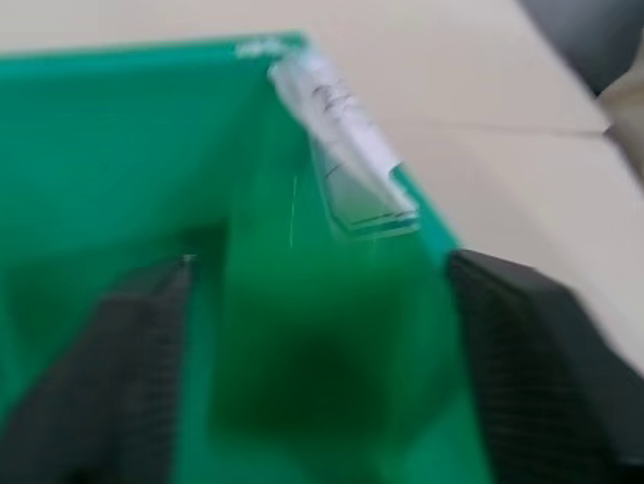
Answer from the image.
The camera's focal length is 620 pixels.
**Question:** Roughly how far is the surface at column 176, row 390 from the surface at column 526, row 293 in the actual scene?
**Answer:** 4.8 centimeters.

**Question:** What's the depth of the surface at column 120, row 348 in this frame?
**Answer:** 6.9 centimeters.

**Question:** I'm trying to tell which is farther from the camera, the surface at column 314, row 69 or the surface at column 526, row 296.
**Answer:** The surface at column 314, row 69.

**Question:** Straight-line distance, the surface at column 314, row 69 to the surface at column 310, row 87?
**Answer:** 0.8 centimeters.

**Question:** If I'm looking through this camera, how far away is the surface at column 241, row 137?
**Answer:** 20.1 centimeters.

**Question:** How much is the distance from the surface at column 526, row 296 to the surface at column 241, row 137?
**Answer:** 14.0 centimeters.

**Question:** Estimate depth: the surface at column 176, row 390.
**Answer:** 8.5 centimeters.

